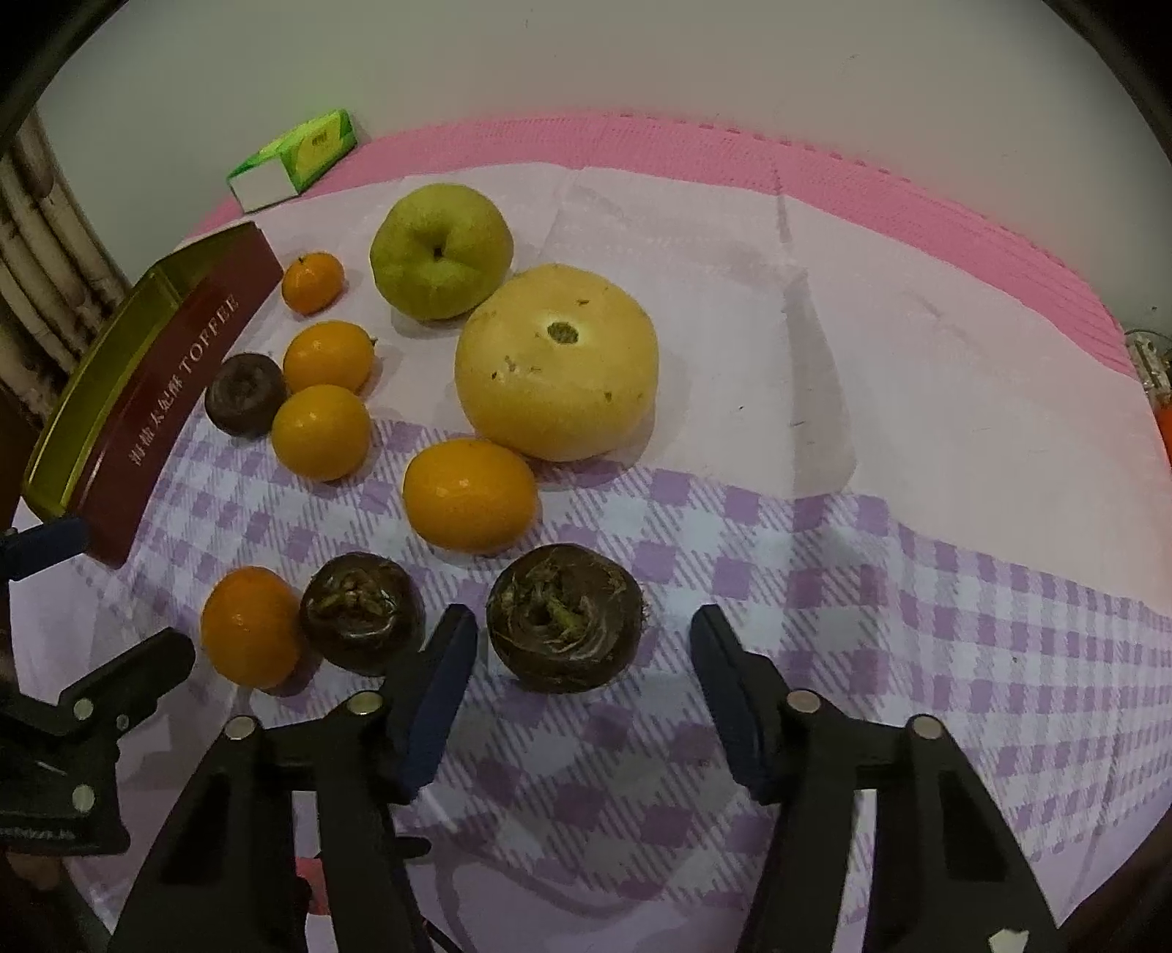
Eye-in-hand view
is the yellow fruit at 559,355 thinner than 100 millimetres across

Yep

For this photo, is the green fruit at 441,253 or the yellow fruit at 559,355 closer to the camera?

The yellow fruit

